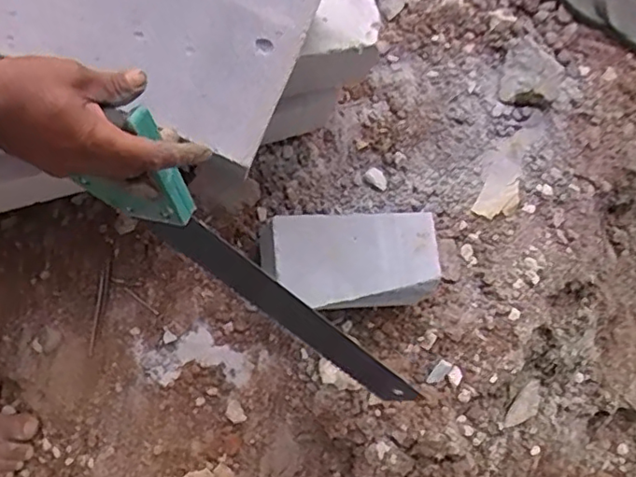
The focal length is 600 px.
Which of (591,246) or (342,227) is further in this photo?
(591,246)

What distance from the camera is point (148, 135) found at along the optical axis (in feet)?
1.46

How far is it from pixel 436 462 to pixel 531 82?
58.9cm

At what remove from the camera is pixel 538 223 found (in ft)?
2.99

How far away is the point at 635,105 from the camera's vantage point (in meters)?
1.02

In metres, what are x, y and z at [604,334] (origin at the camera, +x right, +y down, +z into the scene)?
(0.494, 0.166, 1.042)

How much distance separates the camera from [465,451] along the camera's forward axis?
33.81 inches

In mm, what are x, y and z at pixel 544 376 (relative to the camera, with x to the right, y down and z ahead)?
(366, 223, 969)

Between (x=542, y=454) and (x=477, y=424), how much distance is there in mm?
177

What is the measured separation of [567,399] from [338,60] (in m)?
0.71

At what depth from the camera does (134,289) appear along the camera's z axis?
0.79m

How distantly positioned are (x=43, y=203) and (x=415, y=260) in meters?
0.51

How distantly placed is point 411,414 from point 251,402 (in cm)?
21.6

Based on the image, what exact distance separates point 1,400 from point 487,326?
683 millimetres

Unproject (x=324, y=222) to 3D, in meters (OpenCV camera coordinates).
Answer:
(0.008, -0.019, 0.720)

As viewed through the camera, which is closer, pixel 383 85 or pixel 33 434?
pixel 33 434

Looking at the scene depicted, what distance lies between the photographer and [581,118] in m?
1.00

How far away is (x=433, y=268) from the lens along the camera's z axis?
2.425ft

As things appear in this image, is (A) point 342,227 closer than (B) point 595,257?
Yes

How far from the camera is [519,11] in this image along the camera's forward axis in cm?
106.3

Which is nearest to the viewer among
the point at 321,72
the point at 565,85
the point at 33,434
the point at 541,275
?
the point at 321,72

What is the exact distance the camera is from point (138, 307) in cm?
78.6

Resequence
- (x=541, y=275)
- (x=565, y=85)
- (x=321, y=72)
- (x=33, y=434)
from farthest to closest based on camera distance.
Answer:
(x=565, y=85) → (x=541, y=275) → (x=33, y=434) → (x=321, y=72)
